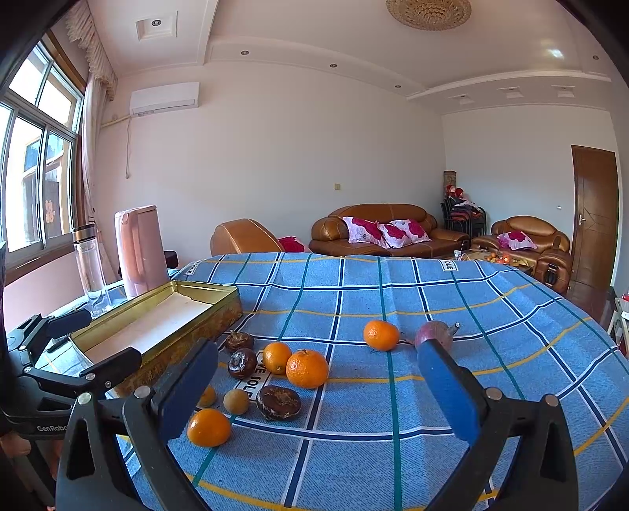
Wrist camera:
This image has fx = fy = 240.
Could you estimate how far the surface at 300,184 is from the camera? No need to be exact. approx. 2.8 m
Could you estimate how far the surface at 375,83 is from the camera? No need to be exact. approx. 2.8 m
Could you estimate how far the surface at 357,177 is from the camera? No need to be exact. approx. 3.1 m
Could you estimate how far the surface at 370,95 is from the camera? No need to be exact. approx. 2.8 m
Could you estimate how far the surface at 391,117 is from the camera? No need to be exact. approx. 3.1 m
